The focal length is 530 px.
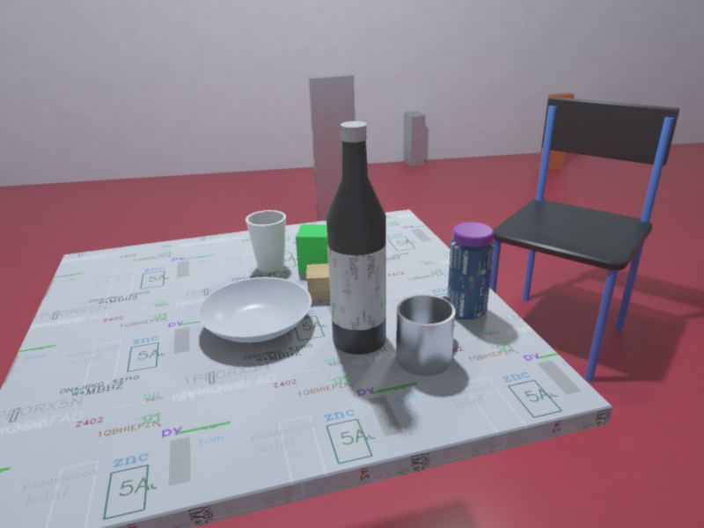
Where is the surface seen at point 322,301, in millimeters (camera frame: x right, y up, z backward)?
(-47, -60, -849)

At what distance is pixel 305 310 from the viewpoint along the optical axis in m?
0.773

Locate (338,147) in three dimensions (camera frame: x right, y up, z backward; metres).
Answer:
(-0.070, 0.600, -2.740)

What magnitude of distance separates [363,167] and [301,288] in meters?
0.257

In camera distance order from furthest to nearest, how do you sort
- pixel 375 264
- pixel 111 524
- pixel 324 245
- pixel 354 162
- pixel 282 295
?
pixel 324 245 > pixel 282 295 > pixel 375 264 > pixel 354 162 > pixel 111 524

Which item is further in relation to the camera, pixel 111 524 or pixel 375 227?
pixel 375 227

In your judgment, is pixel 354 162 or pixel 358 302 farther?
pixel 358 302

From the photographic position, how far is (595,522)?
1.351 meters

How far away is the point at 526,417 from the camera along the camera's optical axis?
60.9 cm

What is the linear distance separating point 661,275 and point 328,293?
2.186m

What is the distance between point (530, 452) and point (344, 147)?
127.6 cm

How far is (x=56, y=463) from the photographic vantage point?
568 millimetres

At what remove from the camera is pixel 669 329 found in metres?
2.085

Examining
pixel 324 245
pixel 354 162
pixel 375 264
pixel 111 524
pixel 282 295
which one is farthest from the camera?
pixel 324 245

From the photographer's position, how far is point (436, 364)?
2.208 ft

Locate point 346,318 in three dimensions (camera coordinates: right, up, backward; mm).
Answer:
(-8, -71, -699)

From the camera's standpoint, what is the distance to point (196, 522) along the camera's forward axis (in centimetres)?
52.5

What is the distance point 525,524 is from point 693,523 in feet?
1.376

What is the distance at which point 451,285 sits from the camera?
0.777 metres

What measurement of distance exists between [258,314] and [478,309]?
32.9 centimetres

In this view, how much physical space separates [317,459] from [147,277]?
0.527 metres

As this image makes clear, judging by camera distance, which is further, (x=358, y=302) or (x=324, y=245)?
(x=324, y=245)

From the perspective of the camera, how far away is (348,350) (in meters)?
0.723
